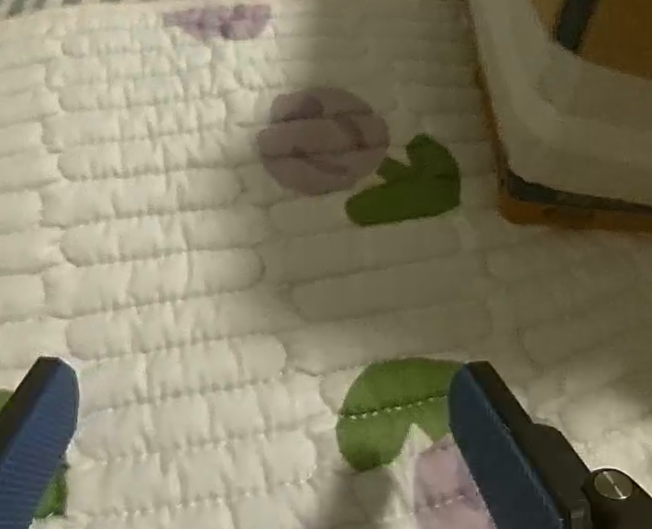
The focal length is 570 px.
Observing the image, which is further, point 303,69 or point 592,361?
point 303,69

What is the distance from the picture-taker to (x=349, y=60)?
0.21 metres

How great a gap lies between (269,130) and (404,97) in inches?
2.18

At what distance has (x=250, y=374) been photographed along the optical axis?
0.14m

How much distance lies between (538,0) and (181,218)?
12.1cm

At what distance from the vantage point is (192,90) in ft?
0.62

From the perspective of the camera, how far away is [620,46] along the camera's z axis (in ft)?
0.39

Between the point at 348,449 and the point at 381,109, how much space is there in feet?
0.40

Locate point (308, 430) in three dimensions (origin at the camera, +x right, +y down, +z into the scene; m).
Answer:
(-0.004, 0.041, 0.136)

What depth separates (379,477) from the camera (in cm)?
13.2

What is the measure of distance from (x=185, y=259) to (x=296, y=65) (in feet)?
0.30

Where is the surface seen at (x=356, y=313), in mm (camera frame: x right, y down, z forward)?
(9, 14, 158)

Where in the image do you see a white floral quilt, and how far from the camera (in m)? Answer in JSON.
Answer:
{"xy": [171, 244], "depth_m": 0.159}

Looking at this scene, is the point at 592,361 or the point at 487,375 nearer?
the point at 487,375

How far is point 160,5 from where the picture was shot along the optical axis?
209 mm

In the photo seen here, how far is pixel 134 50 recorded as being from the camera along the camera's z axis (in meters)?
0.19

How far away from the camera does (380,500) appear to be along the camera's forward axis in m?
0.13

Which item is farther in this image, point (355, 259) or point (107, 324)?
point (355, 259)
